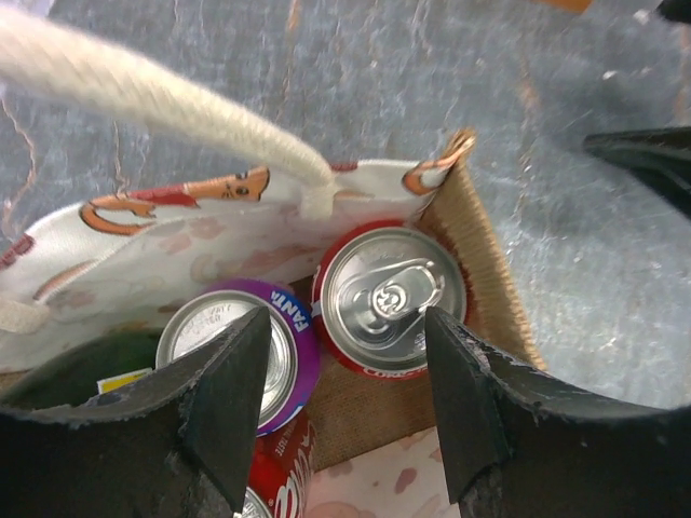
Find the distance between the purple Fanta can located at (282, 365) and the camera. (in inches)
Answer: roughly 6.3 in
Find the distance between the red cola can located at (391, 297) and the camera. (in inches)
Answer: roughly 6.2 in
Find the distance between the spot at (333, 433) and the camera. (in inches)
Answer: roughly 10.3 in
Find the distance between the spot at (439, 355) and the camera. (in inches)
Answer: roughly 4.7 in
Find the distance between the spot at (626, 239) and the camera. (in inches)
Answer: roughly 10.6 in
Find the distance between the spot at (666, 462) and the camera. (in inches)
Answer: roughly 1.6 in
